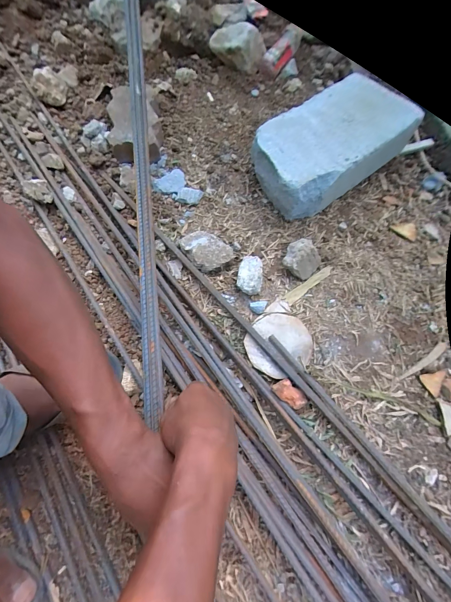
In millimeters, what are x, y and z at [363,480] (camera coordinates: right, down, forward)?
(201, 260, 410)

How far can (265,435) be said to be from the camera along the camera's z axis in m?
0.404

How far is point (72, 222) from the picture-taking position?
555 mm

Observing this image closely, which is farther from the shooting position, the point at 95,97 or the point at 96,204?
the point at 95,97

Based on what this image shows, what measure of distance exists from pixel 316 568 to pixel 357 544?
6.9 centimetres

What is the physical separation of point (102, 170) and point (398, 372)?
72.7 centimetres

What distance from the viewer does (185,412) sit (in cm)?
26.2

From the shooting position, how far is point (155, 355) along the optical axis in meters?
0.378

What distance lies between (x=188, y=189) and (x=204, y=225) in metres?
0.094

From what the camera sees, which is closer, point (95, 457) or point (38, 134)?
point (95, 457)

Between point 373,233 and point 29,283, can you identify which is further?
point 373,233

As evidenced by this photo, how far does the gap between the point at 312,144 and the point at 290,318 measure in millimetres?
355

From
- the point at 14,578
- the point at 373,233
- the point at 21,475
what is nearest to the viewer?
the point at 14,578

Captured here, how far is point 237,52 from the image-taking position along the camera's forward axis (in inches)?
28.71

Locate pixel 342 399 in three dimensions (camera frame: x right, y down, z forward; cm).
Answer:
(19.0, 16.0, 45.8)

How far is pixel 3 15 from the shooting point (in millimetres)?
823

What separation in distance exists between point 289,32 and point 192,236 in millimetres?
718

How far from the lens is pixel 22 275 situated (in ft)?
0.744

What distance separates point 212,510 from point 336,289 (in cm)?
43.8

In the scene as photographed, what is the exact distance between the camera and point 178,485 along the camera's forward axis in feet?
0.647

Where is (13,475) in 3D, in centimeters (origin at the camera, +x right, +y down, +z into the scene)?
(-28.8, 23.6, 38.4)

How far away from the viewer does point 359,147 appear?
55.5 cm

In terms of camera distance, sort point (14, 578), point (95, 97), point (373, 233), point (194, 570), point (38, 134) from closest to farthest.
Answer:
point (194, 570) → point (14, 578) → point (373, 233) → point (38, 134) → point (95, 97)
